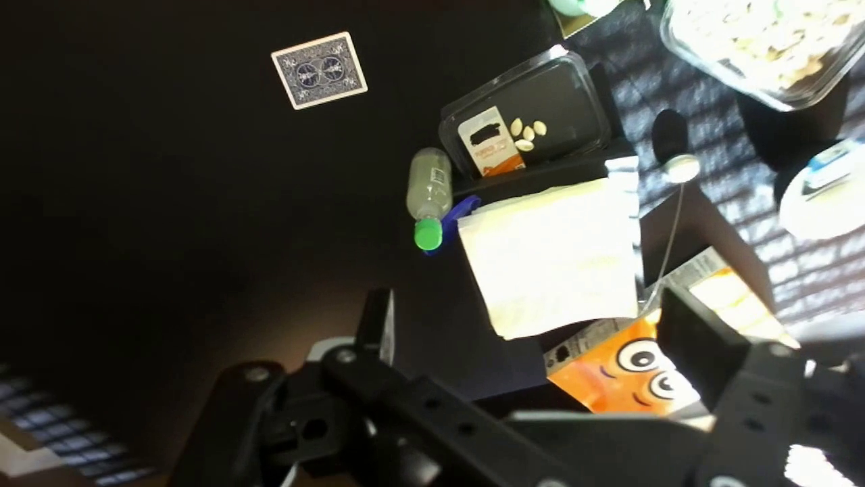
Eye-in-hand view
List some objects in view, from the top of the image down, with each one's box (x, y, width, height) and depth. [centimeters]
clear plastic food container: [660, 0, 205, 111], 47.1 cm
playing card: [271, 32, 96, 78], 53.8 cm
clear plastic food container: [439, 45, 172, 134], 54.9 cm
bottle with green cap: [406, 147, 46, 104], 48.5 cm
white napkin: [458, 179, 180, 161], 55.9 cm
blue plastic object: [424, 195, 57, 61], 54.0 cm

